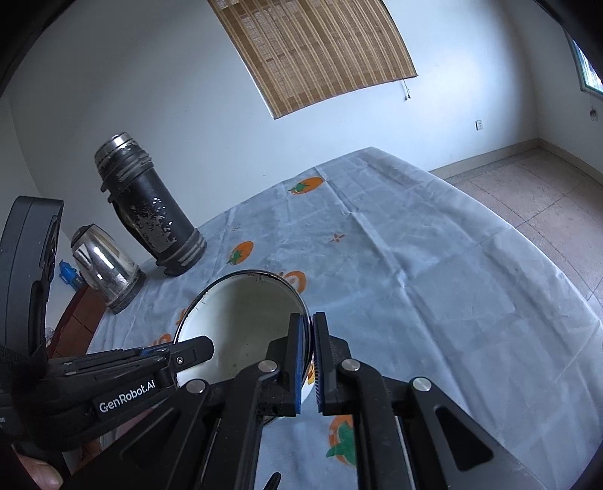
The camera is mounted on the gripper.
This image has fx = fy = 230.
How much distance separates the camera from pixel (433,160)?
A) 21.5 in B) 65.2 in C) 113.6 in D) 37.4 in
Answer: B)
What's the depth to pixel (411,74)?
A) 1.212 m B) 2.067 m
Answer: A)
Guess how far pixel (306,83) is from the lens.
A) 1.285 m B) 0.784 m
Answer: A)
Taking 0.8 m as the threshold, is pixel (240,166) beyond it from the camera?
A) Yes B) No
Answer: A)
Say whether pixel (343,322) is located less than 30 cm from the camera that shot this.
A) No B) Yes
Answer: B)
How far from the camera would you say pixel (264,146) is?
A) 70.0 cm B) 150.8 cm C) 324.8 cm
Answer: B)
